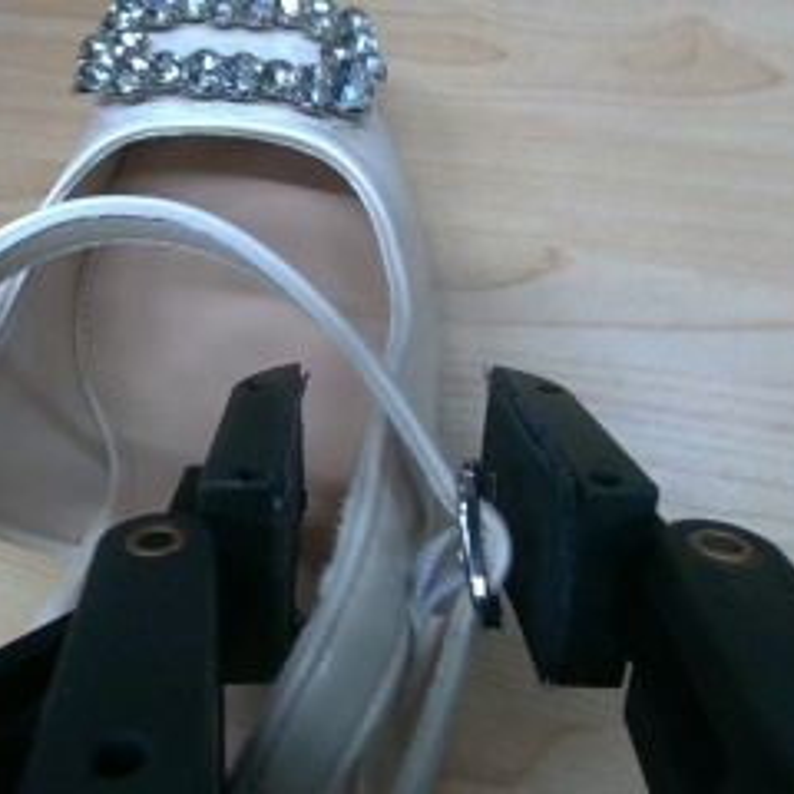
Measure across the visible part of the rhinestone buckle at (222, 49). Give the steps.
Real size ≈ 5.7 cm
Edges: (87, 38), (384, 63)
Size in pixels = √((384 − 87)² + (63 − 38)²) = 298 px
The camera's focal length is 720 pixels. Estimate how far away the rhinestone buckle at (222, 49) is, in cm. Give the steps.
Depth = focal length × real size / size in pixels = 720 × 5.7 / 298 = 13.8 cm
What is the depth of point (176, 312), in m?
0.155
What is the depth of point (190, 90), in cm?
13.0
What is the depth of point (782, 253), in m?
0.160
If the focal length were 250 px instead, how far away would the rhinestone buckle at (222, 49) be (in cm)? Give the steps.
Depth = focal length × real size / size in pixels = 250 × 5.7 / 298 = 4.8 cm
